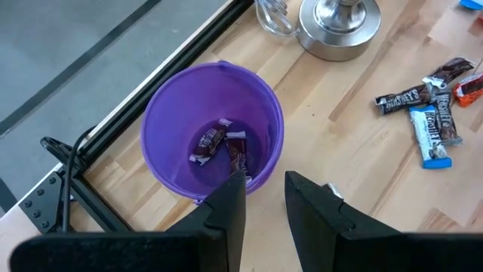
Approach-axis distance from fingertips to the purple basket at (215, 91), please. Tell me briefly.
Along the tool axis, the purple basket at (215, 91) sits beyond the tool tip by 21.7cm.

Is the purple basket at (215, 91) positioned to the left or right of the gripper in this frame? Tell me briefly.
The purple basket at (215, 91) lies to the gripper's left.

